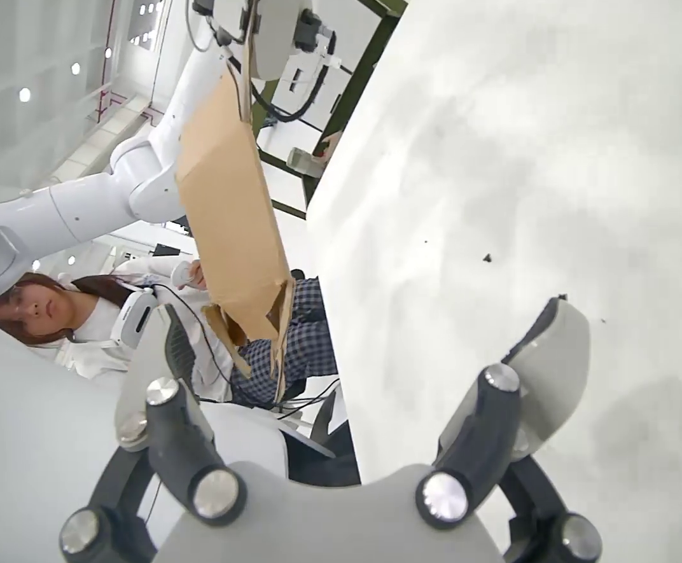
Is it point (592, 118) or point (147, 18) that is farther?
point (147, 18)

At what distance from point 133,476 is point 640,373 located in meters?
0.229

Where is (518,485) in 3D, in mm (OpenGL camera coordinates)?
(47, -54, -76)

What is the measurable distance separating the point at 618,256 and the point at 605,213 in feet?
0.101

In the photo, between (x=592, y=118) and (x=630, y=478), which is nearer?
(x=630, y=478)

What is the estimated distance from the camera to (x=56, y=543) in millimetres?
275

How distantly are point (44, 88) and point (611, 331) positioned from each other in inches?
268.35

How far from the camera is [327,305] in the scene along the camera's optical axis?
52.7 cm

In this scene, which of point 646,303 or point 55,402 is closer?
point 646,303

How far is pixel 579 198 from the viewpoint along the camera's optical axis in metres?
0.204

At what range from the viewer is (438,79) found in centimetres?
38.4

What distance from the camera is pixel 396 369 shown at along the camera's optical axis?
1.096 feet

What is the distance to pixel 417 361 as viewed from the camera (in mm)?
309

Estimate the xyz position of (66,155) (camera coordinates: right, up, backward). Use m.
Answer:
(-4.648, 2.129, -4.877)

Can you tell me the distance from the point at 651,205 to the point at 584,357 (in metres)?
0.160

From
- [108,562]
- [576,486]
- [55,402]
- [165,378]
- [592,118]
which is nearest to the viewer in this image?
[108,562]

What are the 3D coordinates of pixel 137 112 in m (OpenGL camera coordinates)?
(-3.958, 3.252, -5.690)

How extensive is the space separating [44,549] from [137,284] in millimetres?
763

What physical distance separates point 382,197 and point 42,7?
6.325 m

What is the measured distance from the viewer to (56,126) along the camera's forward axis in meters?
4.701

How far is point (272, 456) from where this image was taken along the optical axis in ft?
1.514

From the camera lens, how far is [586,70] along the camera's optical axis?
8.48 inches

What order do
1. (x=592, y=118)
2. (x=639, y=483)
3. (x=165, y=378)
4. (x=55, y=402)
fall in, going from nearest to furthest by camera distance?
1. (x=165, y=378)
2. (x=639, y=483)
3. (x=592, y=118)
4. (x=55, y=402)
